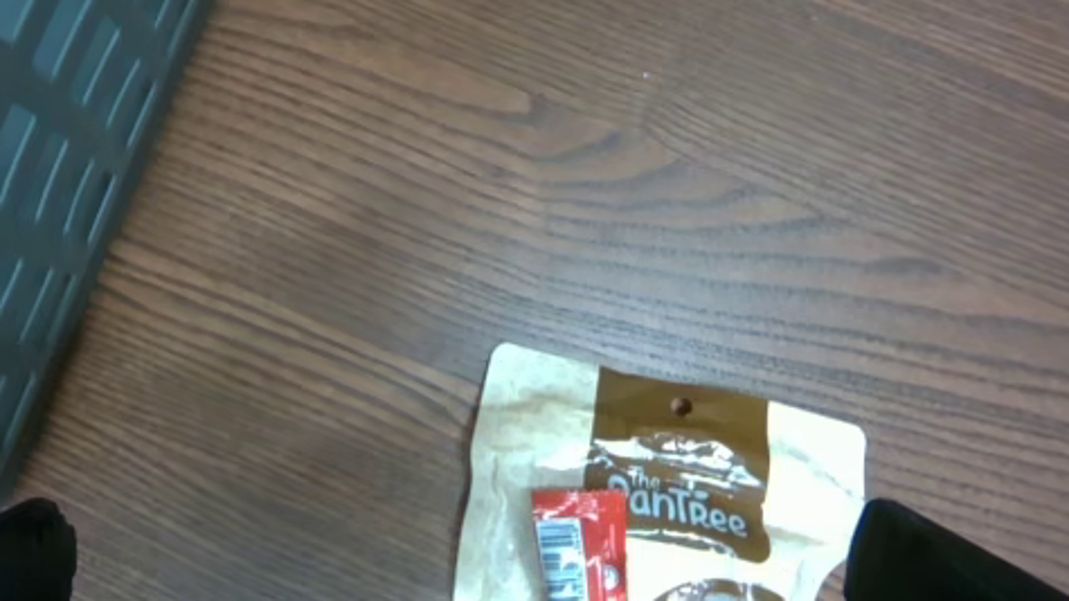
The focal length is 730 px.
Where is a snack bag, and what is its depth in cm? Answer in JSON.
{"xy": [739, 471], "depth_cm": 27.7}
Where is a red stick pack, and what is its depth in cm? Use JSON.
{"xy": [577, 516], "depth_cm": 26.0}
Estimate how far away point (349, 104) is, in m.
0.308
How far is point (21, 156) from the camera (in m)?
0.198
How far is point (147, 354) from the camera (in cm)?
29.3
